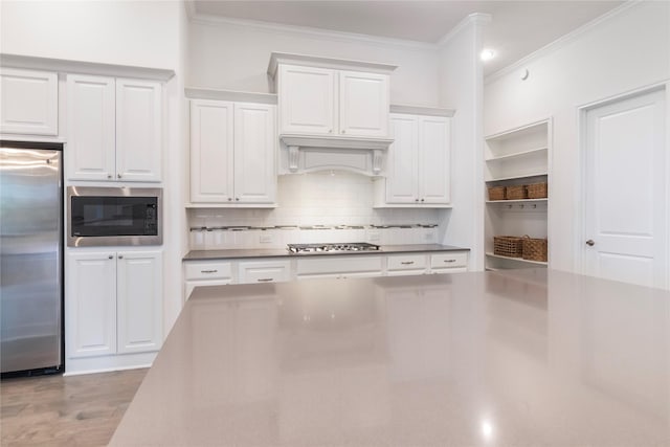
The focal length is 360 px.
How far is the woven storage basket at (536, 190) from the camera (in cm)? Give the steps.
Opposite edges: (526, 190), (547, 190)
Physical span ~ 23.1 cm
Span in pixels = 547 - 526 = 21 px
Depth = focal length * physical span / span in pixels = 360 * 23.1 / 21 = 396.0 cm
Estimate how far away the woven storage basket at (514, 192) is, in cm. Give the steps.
Opposite edges: (505, 192), (527, 192)
Physical span ~ 25.9 cm
Span in pixels = 527 - 505 = 22 px
Depth = focal length * physical span / span in pixels = 360 * 25.9 / 22 = 423.8 cm
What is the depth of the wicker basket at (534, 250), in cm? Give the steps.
Opposite edges: (534, 237), (534, 261)
Physical span ~ 25.9 cm
Span in pixels = 261 - 237 = 24 px
Depth = focal length * physical span / span in pixels = 360 * 25.9 / 24 = 388.5 cm
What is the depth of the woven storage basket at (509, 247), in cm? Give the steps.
Opposite edges: (493, 246), (522, 246)
Physical span ~ 34.1 cm
Span in pixels = 522 - 493 = 29 px
Depth = focal length * physical span / span in pixels = 360 * 34.1 / 29 = 423.3 cm
